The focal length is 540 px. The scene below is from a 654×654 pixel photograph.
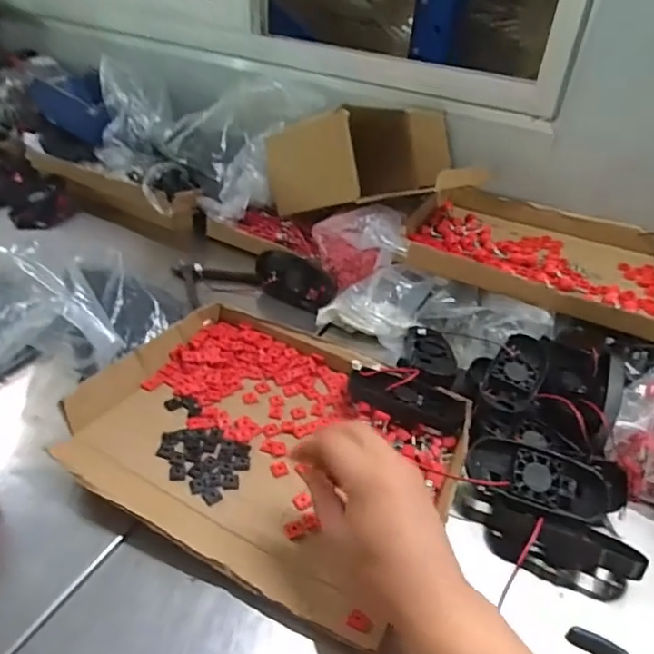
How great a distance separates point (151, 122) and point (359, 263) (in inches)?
20.45

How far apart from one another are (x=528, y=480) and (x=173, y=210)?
0.60m

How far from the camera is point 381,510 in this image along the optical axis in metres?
0.34

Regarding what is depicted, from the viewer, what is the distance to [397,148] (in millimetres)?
824

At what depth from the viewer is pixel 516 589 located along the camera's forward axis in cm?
42.7

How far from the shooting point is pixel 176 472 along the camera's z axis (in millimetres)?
468

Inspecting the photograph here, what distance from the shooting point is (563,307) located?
1.948 ft

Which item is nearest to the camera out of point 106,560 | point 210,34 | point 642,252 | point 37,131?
point 106,560

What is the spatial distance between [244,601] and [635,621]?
11.78 inches

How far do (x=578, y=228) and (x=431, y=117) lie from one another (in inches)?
10.41

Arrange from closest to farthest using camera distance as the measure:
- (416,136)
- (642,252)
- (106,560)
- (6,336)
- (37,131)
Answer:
(106,560) → (6,336) → (642,252) → (416,136) → (37,131)

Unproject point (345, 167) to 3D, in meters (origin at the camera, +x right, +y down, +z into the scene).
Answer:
(0.024, -0.206, 0.700)

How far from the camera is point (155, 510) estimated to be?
17.12 inches

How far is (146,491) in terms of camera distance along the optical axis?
1.468 feet

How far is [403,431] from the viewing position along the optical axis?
0.52 meters

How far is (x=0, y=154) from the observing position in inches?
36.92

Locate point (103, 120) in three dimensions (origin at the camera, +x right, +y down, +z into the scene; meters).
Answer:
(-0.386, -0.356, 0.936)

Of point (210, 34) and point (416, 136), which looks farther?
point (210, 34)

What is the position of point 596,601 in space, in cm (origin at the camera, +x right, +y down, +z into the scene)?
(21.1, 21.6, 42.6)

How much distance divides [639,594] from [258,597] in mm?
304

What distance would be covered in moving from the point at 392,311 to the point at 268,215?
303 mm

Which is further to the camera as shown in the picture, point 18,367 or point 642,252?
point 642,252

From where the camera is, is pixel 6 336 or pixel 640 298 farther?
pixel 640 298
